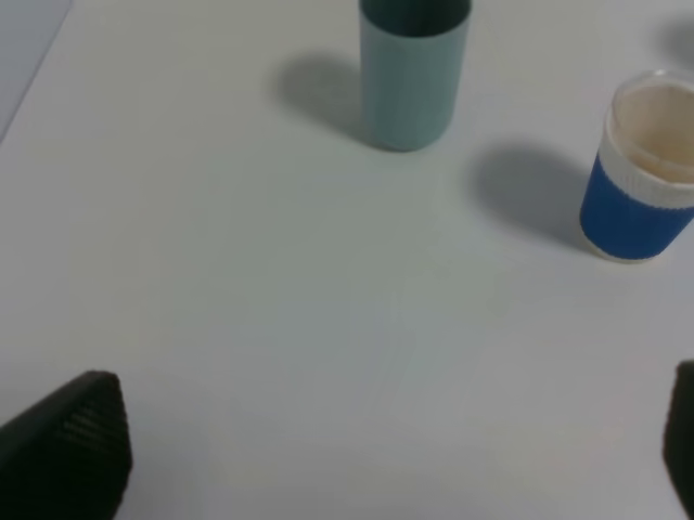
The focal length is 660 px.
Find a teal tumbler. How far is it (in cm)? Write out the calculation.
Position in the image: (412, 77)
Opposite edges: (361, 75), (460, 75)
Apparent span = 460 - 361 = 99 px
Real span ≈ 6.1 cm
Depth = focal length * real span / apparent span = 660 * 6.1 / 99 = 40.7 cm
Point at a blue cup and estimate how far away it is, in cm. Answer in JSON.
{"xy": [639, 183], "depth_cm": 33.2}
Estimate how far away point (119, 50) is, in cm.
50.2
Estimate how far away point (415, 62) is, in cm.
37.4
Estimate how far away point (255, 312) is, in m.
0.380
